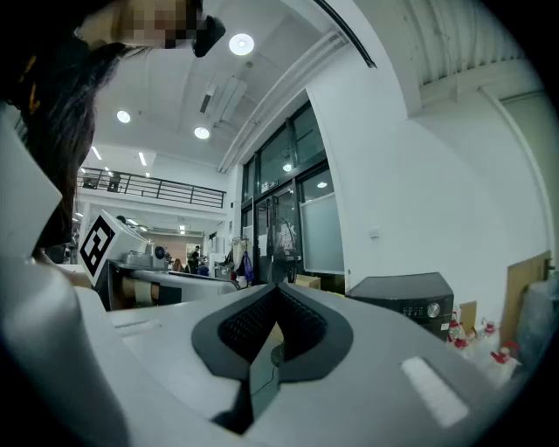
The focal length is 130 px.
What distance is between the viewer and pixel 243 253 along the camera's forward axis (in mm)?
3409

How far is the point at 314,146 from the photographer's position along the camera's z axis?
8.162 ft

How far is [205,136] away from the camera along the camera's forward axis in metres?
3.798

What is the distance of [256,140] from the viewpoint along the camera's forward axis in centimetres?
384.7

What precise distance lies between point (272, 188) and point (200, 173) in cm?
362.2

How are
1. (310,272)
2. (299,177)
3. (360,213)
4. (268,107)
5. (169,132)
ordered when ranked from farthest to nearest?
(169,132), (268,107), (299,177), (310,272), (360,213)

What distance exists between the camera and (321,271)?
78.09 inches

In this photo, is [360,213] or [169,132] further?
[169,132]

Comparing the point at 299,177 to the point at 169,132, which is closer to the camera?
the point at 299,177

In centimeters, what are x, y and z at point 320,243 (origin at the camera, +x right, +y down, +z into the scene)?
(71.3, 36.9, 206.5)

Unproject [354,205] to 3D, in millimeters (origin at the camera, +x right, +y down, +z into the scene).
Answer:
(883, -170, 1383)

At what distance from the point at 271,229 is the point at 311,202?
1.191 metres

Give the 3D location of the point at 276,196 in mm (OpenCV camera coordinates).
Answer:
(-13, -570, 3153)

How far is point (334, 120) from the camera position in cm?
163.5

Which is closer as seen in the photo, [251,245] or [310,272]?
[310,272]

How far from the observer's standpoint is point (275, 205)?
3.135m

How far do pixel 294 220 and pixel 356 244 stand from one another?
1.325 metres

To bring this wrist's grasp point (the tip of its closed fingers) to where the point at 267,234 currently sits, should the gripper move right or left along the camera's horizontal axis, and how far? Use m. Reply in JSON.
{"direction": "left", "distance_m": 0.214}

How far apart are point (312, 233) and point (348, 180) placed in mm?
1079

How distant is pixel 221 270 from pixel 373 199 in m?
3.732

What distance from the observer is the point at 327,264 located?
1.924 meters

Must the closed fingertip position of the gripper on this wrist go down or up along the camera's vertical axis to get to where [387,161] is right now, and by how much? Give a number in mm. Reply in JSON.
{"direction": "up", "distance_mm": 672}

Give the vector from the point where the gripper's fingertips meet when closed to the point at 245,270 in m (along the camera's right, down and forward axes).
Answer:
(-0.776, 1.204, 3.063)

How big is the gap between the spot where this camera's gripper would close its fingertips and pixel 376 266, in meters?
1.490

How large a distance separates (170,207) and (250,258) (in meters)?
3.369

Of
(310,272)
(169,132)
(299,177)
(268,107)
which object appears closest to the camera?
(310,272)

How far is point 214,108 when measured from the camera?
3.148 meters
